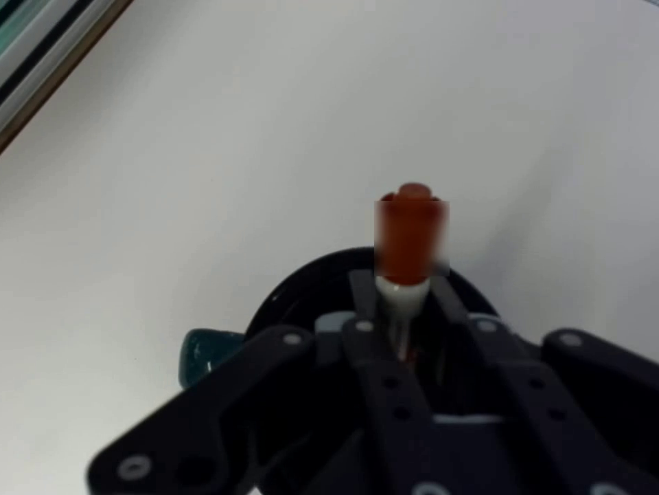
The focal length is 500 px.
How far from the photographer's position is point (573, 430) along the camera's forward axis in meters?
0.086

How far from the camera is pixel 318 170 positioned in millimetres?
297

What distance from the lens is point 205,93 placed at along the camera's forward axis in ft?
1.020

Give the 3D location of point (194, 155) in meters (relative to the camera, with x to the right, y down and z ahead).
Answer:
(-0.082, -0.055, 0.300)

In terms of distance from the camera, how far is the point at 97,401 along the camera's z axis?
26.2 centimetres

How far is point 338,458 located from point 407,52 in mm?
282

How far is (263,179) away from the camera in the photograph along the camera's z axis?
29.6 cm

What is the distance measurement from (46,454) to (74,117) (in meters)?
0.197

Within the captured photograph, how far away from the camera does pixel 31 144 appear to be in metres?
0.304

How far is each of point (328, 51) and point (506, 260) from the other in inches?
6.55

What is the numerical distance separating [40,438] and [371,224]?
21.1cm

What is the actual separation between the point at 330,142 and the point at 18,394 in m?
0.223

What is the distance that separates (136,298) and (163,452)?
0.210 metres

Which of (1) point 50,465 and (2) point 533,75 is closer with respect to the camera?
(1) point 50,465

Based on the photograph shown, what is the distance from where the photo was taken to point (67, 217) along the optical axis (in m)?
0.290

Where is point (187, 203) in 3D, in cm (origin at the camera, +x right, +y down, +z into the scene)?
(-8.4, -2.6, 29.2)

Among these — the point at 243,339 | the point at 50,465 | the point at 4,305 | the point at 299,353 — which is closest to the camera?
the point at 299,353

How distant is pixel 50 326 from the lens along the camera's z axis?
273 mm

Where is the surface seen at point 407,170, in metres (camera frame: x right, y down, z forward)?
(0.045, -0.045, 0.297)

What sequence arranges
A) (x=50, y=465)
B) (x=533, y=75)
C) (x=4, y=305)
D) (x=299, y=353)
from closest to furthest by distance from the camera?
(x=299, y=353) < (x=50, y=465) < (x=4, y=305) < (x=533, y=75)

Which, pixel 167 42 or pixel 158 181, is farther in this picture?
pixel 167 42

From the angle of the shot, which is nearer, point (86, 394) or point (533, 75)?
point (86, 394)

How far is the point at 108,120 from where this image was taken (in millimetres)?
308
